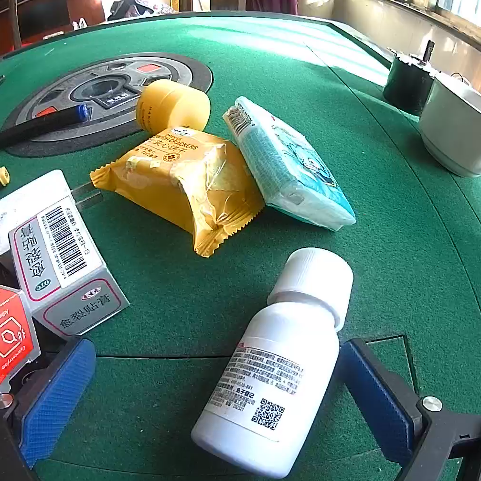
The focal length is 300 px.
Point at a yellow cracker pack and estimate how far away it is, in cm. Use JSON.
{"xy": [183, 183], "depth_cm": 12.2}
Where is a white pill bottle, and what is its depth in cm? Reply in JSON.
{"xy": [278, 374], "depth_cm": 7.9}
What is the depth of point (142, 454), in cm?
9.3
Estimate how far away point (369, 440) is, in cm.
9.3
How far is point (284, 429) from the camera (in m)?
0.072
